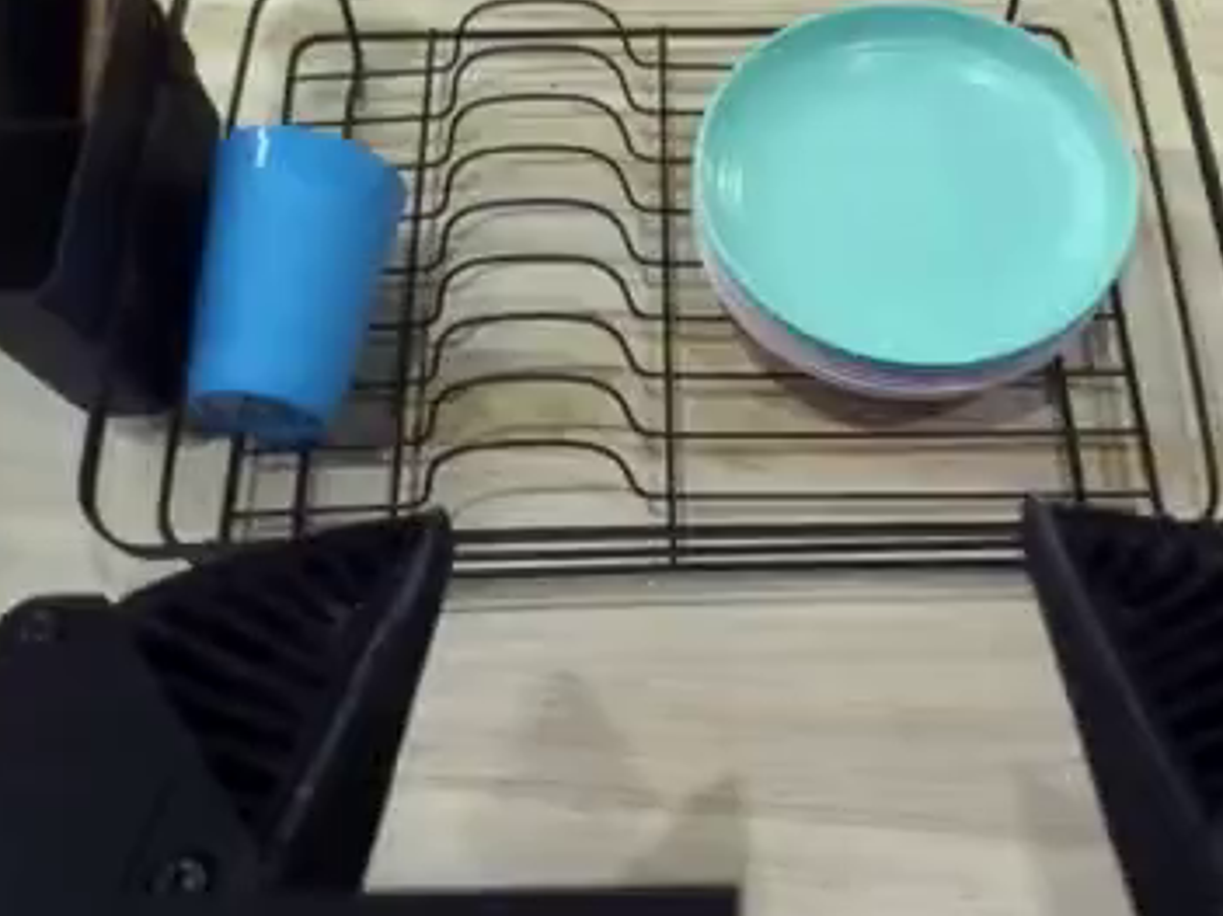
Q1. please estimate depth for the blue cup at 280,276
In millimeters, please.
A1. The depth is 463 mm.

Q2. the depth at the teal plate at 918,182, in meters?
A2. That's 0.524 m.

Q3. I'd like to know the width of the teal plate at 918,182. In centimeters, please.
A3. Around 17.5 cm, I'd say.

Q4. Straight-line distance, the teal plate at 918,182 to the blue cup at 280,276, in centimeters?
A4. It comes to 25.3 cm.

